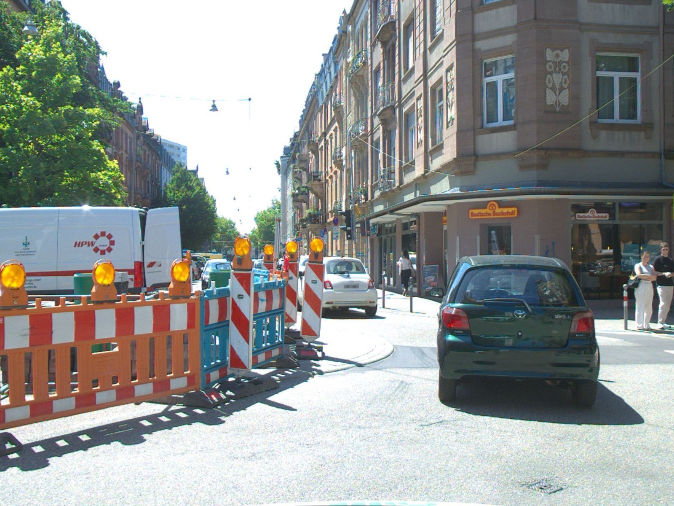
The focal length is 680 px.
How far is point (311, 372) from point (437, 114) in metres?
17.6

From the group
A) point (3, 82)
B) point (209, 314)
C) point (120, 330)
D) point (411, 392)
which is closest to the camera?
point (120, 330)

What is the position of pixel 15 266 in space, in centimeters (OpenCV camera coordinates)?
(-736, 29, 1570)

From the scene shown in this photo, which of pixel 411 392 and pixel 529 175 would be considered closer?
pixel 411 392

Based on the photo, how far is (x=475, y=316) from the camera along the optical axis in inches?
267

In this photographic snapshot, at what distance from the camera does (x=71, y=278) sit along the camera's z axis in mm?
15827

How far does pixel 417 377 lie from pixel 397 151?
24.4 metres

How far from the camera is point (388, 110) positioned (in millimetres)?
31798

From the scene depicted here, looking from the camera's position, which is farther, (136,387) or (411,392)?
(411,392)

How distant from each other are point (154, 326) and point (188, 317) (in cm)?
37

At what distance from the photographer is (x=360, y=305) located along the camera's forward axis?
55.3 ft

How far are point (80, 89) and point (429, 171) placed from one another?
13.0 m

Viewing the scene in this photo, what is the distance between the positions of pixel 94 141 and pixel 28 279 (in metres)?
16.1

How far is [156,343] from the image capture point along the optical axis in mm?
7263

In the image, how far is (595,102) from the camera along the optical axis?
64.3 ft

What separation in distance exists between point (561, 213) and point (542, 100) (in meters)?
3.11

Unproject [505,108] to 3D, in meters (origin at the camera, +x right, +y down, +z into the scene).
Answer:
(5.09, -4.15, 20.39)

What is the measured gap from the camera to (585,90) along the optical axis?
19438 millimetres

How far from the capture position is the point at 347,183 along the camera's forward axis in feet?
164

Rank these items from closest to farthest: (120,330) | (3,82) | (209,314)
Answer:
(120,330) < (209,314) < (3,82)

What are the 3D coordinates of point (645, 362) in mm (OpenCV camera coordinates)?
(4405, 1487, 9656)

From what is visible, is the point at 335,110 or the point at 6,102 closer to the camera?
the point at 6,102

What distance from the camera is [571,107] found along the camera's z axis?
19.4 m
